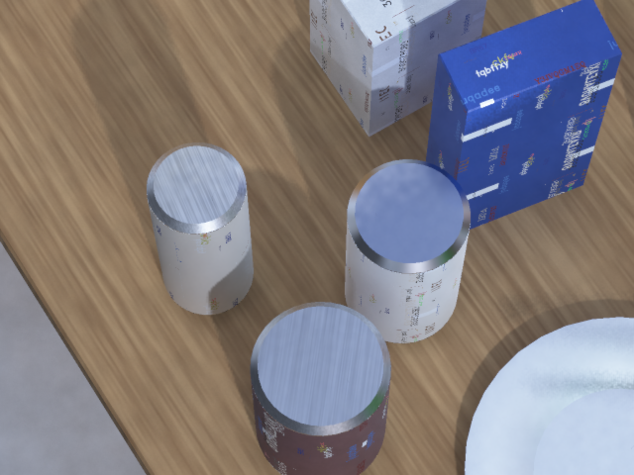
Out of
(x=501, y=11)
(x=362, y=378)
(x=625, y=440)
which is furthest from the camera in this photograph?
(x=501, y=11)

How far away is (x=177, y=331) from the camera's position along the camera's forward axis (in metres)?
1.199

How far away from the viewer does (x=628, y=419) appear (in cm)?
117.5

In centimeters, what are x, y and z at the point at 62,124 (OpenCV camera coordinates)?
(-15.4, -6.9, 124.9)

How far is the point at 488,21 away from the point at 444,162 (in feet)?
0.512

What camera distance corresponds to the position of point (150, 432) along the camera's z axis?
46.31 inches

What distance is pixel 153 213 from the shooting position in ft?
3.574

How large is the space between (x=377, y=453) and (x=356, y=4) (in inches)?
9.98

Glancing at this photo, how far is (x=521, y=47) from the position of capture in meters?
1.074

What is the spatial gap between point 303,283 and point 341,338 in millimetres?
134

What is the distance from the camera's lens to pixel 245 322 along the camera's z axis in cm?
120.2

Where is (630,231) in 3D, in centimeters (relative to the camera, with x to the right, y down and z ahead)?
(18.6, -0.4, 122.3)

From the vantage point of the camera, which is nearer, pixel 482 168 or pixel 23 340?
pixel 482 168

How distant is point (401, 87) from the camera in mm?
1208

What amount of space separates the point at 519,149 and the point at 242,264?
16.8 cm

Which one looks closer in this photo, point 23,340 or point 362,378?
point 362,378

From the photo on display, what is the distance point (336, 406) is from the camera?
1067mm
